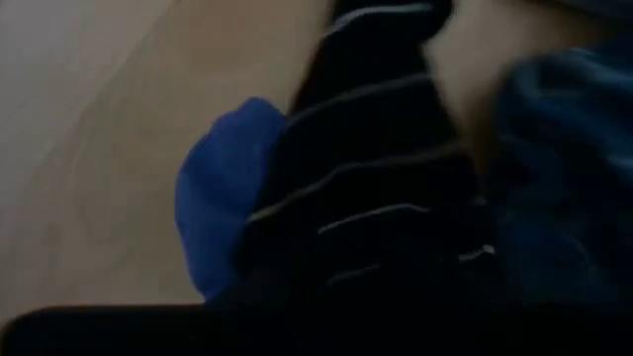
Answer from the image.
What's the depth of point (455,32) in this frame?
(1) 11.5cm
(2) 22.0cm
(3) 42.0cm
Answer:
(1) 11.5cm
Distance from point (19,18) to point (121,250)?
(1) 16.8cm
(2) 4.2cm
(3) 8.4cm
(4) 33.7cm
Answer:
(3) 8.4cm
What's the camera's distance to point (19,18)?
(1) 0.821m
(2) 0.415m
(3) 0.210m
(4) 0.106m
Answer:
(4) 0.106m
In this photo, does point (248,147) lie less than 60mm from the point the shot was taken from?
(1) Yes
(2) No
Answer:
(2) No
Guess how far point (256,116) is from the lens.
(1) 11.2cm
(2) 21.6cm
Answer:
(1) 11.2cm
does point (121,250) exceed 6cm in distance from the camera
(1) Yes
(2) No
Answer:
(1) Yes
